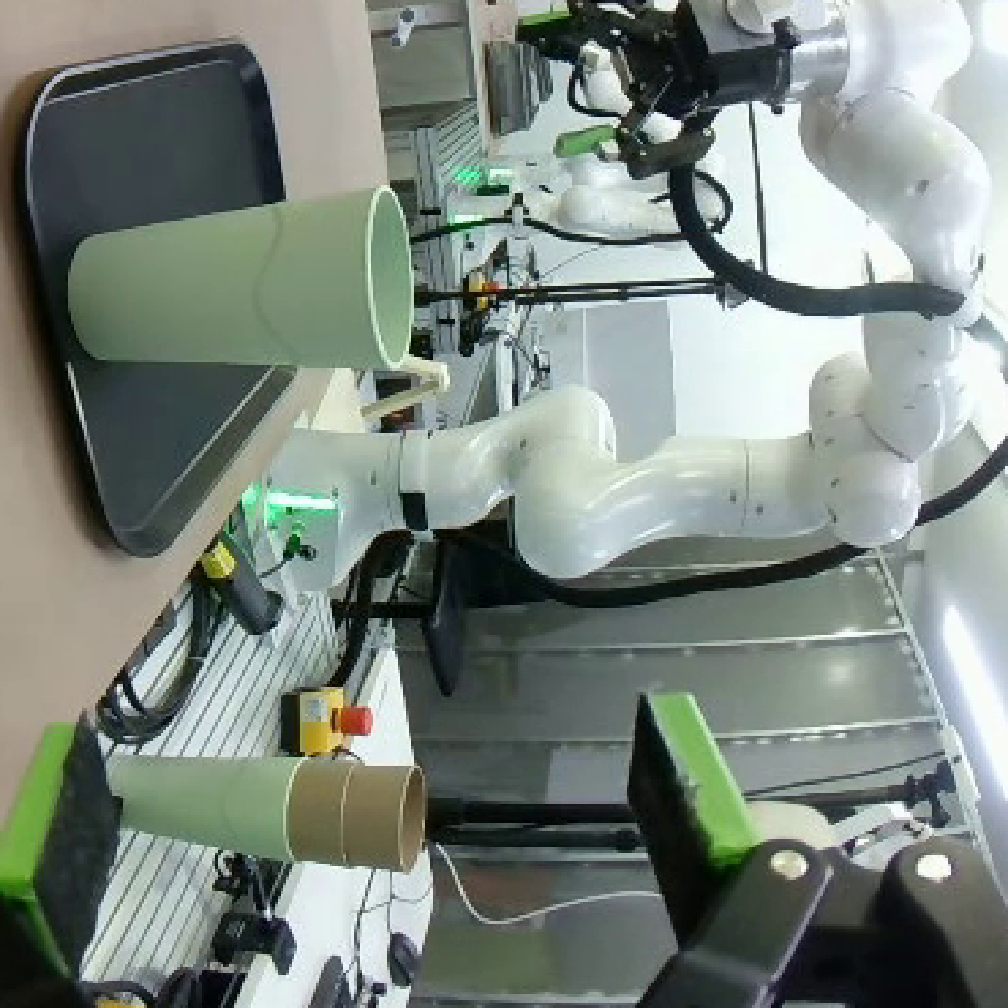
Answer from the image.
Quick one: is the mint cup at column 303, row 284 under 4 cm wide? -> No.
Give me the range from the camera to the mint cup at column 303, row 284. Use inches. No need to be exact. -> Close to 16 in.
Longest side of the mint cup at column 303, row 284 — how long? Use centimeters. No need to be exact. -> I'd guess 17 cm.
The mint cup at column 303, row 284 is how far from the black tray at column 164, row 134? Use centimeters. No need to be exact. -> Around 23 cm.
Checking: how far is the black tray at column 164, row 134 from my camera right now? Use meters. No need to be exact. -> 0.59 m or so.
